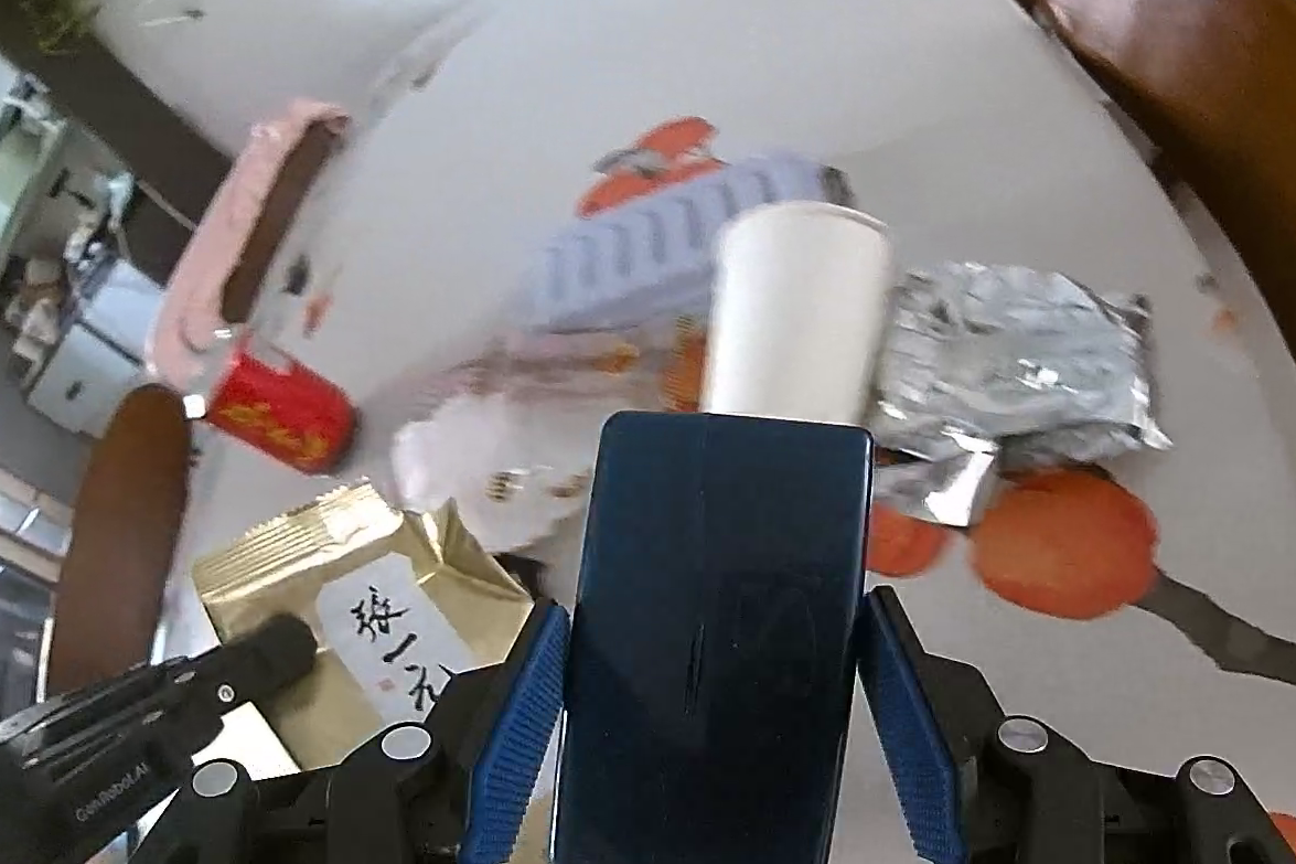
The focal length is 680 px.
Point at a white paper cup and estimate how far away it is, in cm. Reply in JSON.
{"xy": [804, 273], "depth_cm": 23.5}
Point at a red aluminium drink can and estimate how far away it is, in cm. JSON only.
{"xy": [271, 403], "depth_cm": 33.9}
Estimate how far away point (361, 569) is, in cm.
19.6
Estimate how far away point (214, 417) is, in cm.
32.0
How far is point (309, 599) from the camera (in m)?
0.185
